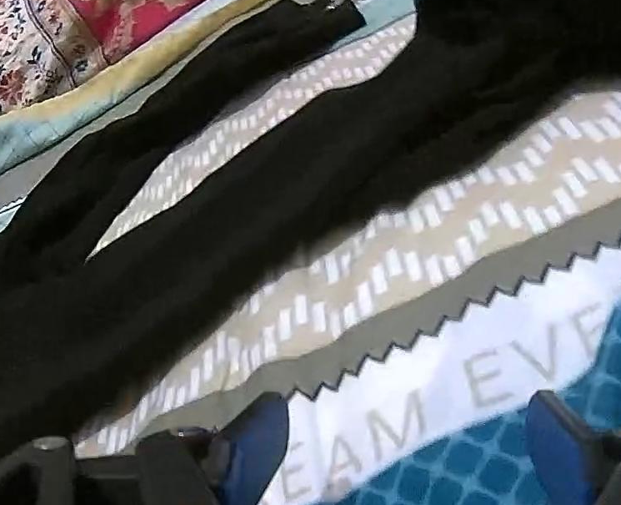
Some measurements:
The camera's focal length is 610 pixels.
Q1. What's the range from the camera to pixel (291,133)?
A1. Pixel (291,133) sits about 29.9cm away.

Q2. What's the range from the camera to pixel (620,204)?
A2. Pixel (620,204) sits about 19.6cm away.

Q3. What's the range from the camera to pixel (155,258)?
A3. Pixel (155,258) sits about 28.5cm away.

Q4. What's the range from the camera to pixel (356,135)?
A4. Pixel (356,135) sits about 27.3cm away.

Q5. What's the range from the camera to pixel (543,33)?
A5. Pixel (543,33) sits about 24.3cm away.

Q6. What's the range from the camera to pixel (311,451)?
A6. Pixel (311,451) sits about 19.2cm away.

